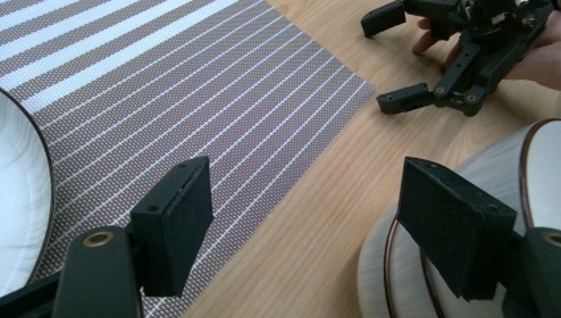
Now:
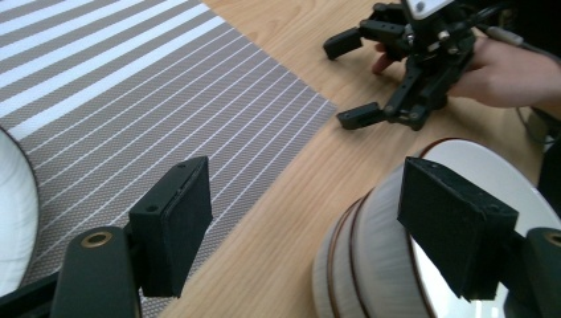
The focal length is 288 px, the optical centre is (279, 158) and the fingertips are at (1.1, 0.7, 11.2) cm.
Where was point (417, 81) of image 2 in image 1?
[474, 59]
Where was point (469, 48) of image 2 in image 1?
[542, 20]
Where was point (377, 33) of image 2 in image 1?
[425, 6]
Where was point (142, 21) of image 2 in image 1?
out of view
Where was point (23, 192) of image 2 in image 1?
[35, 171]
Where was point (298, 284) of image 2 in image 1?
[336, 283]
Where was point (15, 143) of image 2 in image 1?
[27, 117]
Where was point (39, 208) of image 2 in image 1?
[52, 189]
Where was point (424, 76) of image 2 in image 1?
[481, 53]
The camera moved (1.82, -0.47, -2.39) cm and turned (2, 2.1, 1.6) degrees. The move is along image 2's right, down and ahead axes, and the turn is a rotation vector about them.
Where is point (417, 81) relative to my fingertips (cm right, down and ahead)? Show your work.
Same point in image 1: (474, 59)
Lens distortion: small
Corrected for the turn = (474, 59) rotated by (-2, -2.1, -1.6) degrees = (454, 67)
Parallax in x = 454 − 417 = 37 px
Pixels from centre = 454 − 279 = 175 px
Depth = (focal length × move right − pixels from centre × move ahead) / parallax = (288 × 1.82 − 175 × (-2.39)) / 37 = (524.16 − (-418.25)) / 37 = 942.41 / 37 = 25.5 cm
Right of the camera ≈ 12.4 cm
Down from the camera ≈ -6.9 cm
From the fingertips = (right, down, depth) − fingertips = (12.4, -6.9, 25.5) − (1.1, 0.7, 11.2) = (11.3, -7.6, 14.3) cm
Between the fingers? no
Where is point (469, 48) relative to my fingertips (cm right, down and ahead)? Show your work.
Same point in image 1: (542, 20)
Lens distortion: small
Corrected for the turn = (542, 20) rotated by (-2, -2.1, -1.6) degrees = (516, 29)
Parallax in x = 516 − 469 = 47 px
Pixels from centre = 516 − 279 = 237 px
Depth = (focal length × move right − pixels from centre × move ahead) / parallax = (288 × 1.82 − 237 × (-2.39)) / 47 = (524.16 − (-566.43)) / 47 = 1090.59 / 47 = 23.2 cm
Right of the camera ≈ 15.5 cm
Down from the camera ≈ -9.0 cm
From the fingertips = (right, down, depth) − fingertips = (15.5, -9.0, 23.2) − (1.1, 0.7, 11.2) = (14.4, -9.7, 12.0) cm
Between the fingers? no
